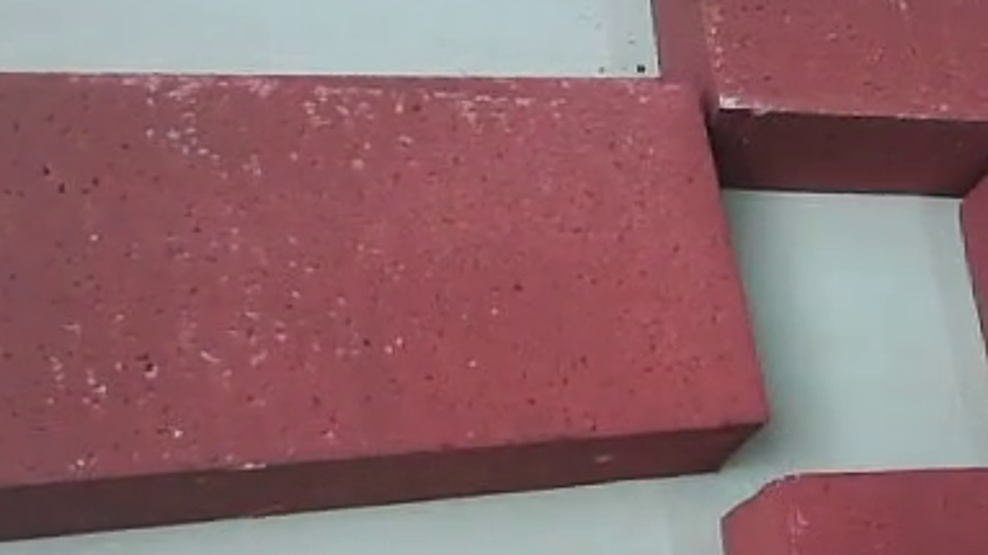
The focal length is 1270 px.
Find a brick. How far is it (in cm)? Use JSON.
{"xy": [174, 298], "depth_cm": 34.6}
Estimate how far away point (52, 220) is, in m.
0.345
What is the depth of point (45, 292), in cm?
33.7
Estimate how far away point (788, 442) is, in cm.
43.6
